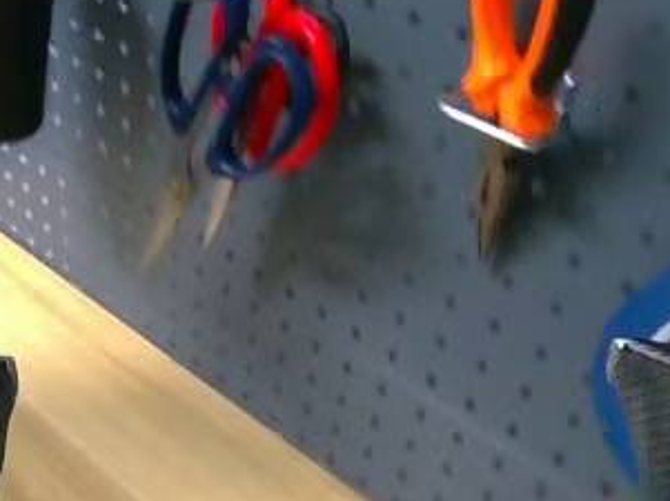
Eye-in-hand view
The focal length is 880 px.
Operator: Depth-wise, how much farther is the spot at pixel (150, 328) than the spot at pixel (595, 272)? Give it in inches. Leave out the unit.
Robot: 10.1
Operator: Report the depth value at the spot at pixel (5, 266). Give it in inches. Leave out the unit.
Robot: 26.3
Operator: Is the spot at pixel (188, 272) out past 37 inches from the camera? (yes/no)
Robot: No.
Operator: In terms of distance to the camera, which is greater: the spot at pixel (490, 199) or the spot at pixel (381, 484)?
Robot: spot at pixel (381, 484)
Operator: Can you tell how far the spot at pixel (139, 308) is from the camera? Give it in inches. Leave out the unit.
Robot: 24.6
